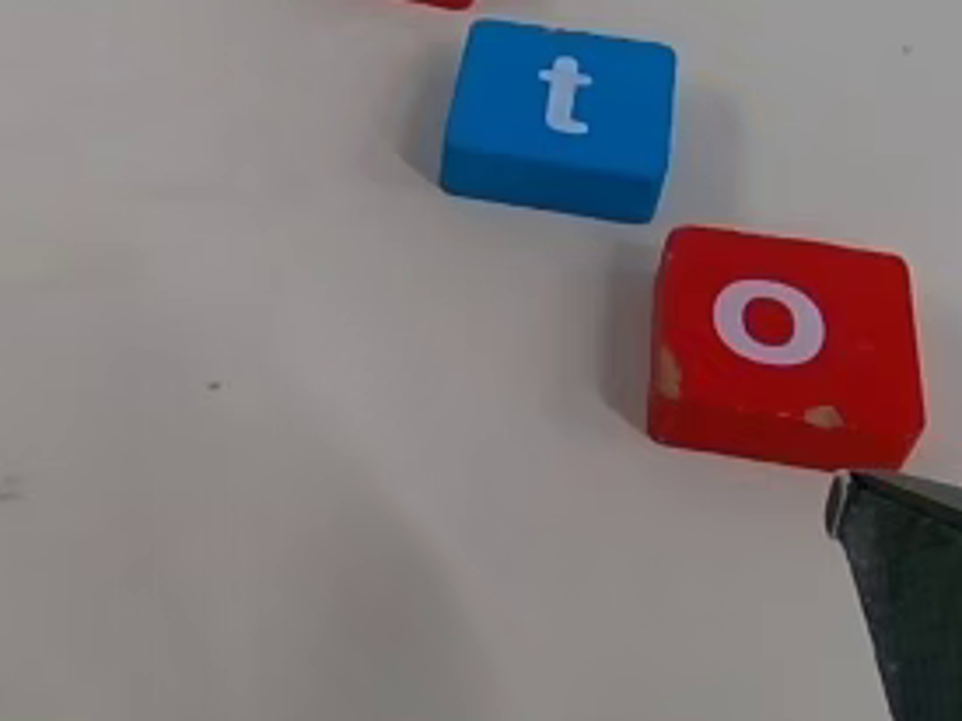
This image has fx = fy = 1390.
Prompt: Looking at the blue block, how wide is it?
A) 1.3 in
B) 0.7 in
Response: A

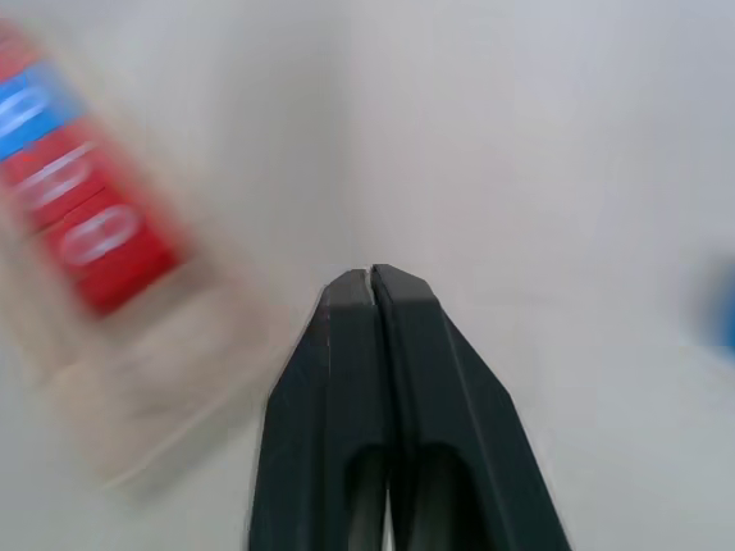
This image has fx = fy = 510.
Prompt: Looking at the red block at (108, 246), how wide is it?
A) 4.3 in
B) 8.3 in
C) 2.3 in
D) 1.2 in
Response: D

